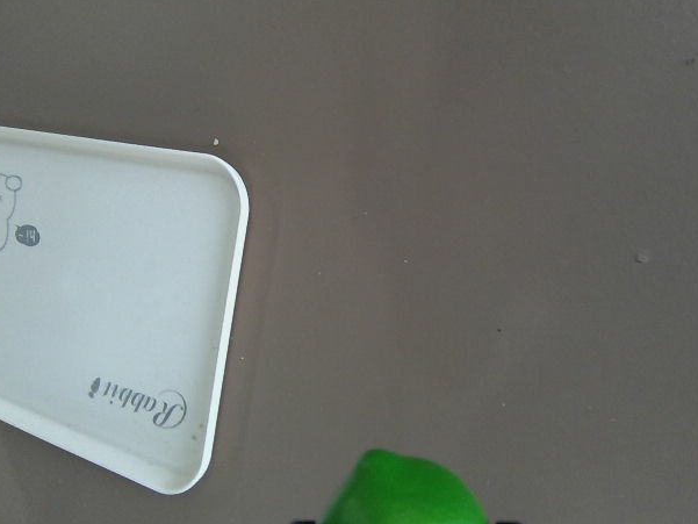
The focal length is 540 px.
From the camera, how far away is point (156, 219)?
369 millimetres

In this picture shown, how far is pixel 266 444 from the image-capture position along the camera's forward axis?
13.26 inches

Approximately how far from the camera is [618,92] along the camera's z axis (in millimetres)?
256

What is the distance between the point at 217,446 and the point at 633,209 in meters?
0.28

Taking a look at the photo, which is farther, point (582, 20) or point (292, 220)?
point (292, 220)

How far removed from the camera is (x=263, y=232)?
337mm

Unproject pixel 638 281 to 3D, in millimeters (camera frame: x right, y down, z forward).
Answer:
(138, 9, 253)

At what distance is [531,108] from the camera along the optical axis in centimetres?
27.2

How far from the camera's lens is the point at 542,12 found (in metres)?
0.27

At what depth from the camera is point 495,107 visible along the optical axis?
0.28 m

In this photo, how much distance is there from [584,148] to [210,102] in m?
0.23

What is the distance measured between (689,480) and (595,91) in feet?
0.62

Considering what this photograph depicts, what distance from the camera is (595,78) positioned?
26.0 cm

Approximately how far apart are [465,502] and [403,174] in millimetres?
187

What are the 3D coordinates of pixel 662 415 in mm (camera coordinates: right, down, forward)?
(147, 72, 250)

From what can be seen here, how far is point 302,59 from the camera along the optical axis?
325 millimetres

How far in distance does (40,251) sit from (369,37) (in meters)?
0.30

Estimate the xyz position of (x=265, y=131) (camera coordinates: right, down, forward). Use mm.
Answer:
(-52, -82, 336)

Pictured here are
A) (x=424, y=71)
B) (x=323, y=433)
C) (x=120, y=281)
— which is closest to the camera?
(x=424, y=71)

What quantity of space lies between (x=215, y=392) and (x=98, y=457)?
11.5 centimetres

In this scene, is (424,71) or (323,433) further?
(323,433)

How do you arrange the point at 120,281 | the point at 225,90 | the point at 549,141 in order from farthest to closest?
the point at 120,281
the point at 225,90
the point at 549,141

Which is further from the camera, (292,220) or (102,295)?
(102,295)
